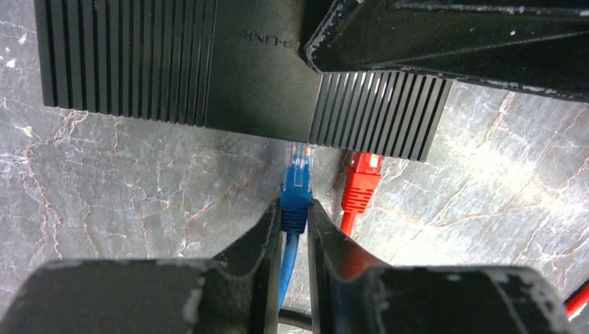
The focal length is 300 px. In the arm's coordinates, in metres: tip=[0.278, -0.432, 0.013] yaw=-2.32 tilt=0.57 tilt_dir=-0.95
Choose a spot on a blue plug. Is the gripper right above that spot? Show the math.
Blue plug: pixel (297, 174)
Going straight down, the gripper lands at: (295, 205)
Offset right in the image ~ 0.000 m
Offset up in the image ~ 0.021 m
Image right, in the arm's axes = (cos(yaw), sin(yaw)) = (cos(-2.32), sin(-2.32)) = (-0.681, -0.732)
Image up, in the arm's axes = (-sin(yaw), cos(yaw)) = (0.732, -0.681)
Move = offset right * image right + offset up * image up = 0.000 * (-0.681, -0.732) + 0.021 * (0.732, -0.681) = (0.015, -0.014) m
New position = tip + move = (0.278, -0.432) + (0.015, -0.014) = (0.293, -0.446) m
Distance to move = sqrt(0.015**2 + (-0.014)**2) = 0.021 m
Lined up (within 0.02 m)? 0.021 >= 0.02, so no
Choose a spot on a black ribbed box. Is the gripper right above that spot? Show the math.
Black ribbed box: pixel (256, 69)
Going straight down, the gripper lands at: (295, 205)
Offset right in the image ~ -0.016 m
Offset up in the image ~ 0.064 m
Image right, in the arm's axes = (cos(yaw), sin(yaw)) = (cos(-2.32), sin(-2.32)) = (-0.681, -0.732)
Image up, in the arm's axes = (-sin(yaw), cos(yaw)) = (0.732, -0.681)
Move = offset right * image right + offset up * image up = -0.016 * (-0.681, -0.732) + 0.064 * (0.732, -0.681) = (0.058, -0.032) m
New position = tip + move = (0.278, -0.432) + (0.058, -0.032) = (0.336, -0.464) m
Distance to move = sqrt(0.058**2 + (-0.032)**2) = 0.066 m
Lined up (within 0.02 m)? 0.066 >= 0.02, so no
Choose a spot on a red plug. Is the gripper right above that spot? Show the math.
Red plug: pixel (363, 180)
Going straight down, the gripper lands at: (295, 205)
Offset right in the image ~ 0.030 m
Offset up in the image ~ 0.017 m
Image right, in the arm's axes = (cos(yaw), sin(yaw)) = (cos(-2.32), sin(-2.32)) = (-0.681, -0.732)
Image up, in the arm's axes = (-sin(yaw), cos(yaw)) = (0.732, -0.681)
Move = offset right * image right + offset up * image up = 0.030 * (-0.681, -0.732) + 0.017 * (0.732, -0.681) = (-0.008, -0.034) m
New position = tip + move = (0.278, -0.432) + (-0.008, -0.034) = (0.270, -0.466) m
Distance to move = sqrt((-0.008)**2 + (-0.034)**2) = 0.035 m
Lined up (within 0.02 m)? 0.035 >= 0.02, so no
